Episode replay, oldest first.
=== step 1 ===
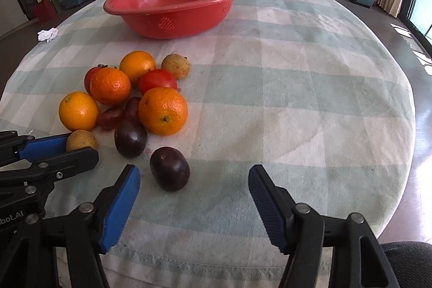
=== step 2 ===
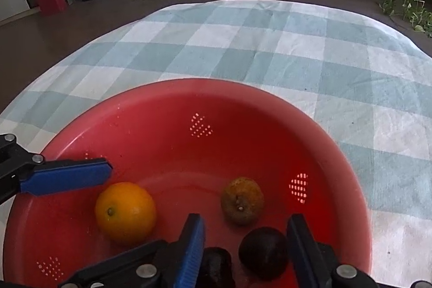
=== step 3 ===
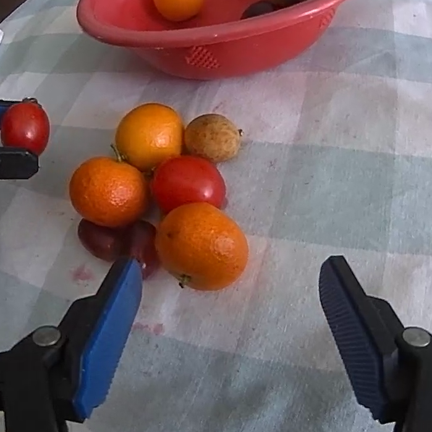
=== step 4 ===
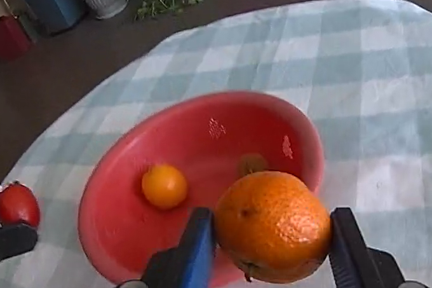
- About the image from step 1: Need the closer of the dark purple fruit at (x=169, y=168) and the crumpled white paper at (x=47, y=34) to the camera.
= dark purple fruit
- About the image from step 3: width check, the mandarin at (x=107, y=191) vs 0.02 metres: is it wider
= Yep
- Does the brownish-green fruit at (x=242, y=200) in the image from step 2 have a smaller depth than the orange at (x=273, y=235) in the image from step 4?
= Nope
